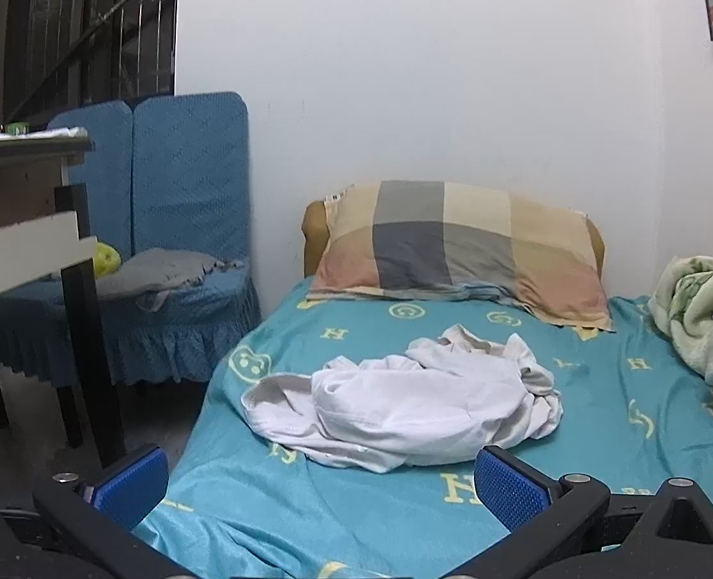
Calculate the distance from the plaid pillow at column 465, row 248 to the teal bed sheet at column 606, row 402.

roughly 0.57m

How far does the camera sit from the crumpled white garment at column 401, row 402?

roughly 0.50m

How much distance separates the camera from the point at column 280, row 114?

roughly 1.37m

Estimate how far from the lens the bed stand blue-covered chairs at column 184, row 240 is.

roughly 1.38m

How much farther than the teal bed sheet at column 606, row 402 is the plaid pillow at column 465, row 248 from the camera?

roughly 0.49m

What's the z-distance of the point at column 233, row 512 from the camera?

roughly 0.39m

Estimate how far from the lens the point at column 602, row 32 is.

roughly 1.22m

